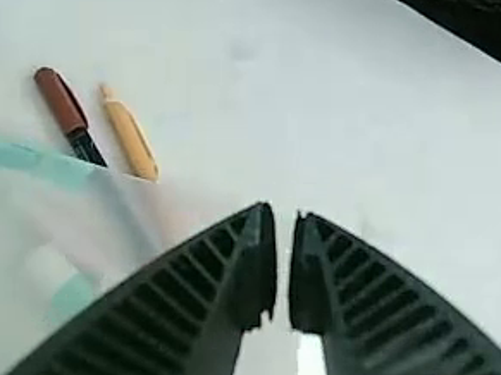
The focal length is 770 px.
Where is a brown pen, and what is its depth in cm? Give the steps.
Pixel: (55, 93)
Edge pixels: (42, 67), (95, 163)
Span in the image = √((95 − 42)² + (163 − 67)²) = 110 px
Real span ≈ 6.0 cm
Depth = focal length × real span ÷ span in the image = 770 × 6.0 ÷ 110 = 42.0 cm
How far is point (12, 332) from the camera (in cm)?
35.1
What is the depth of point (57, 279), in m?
0.37
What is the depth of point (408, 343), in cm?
10.0
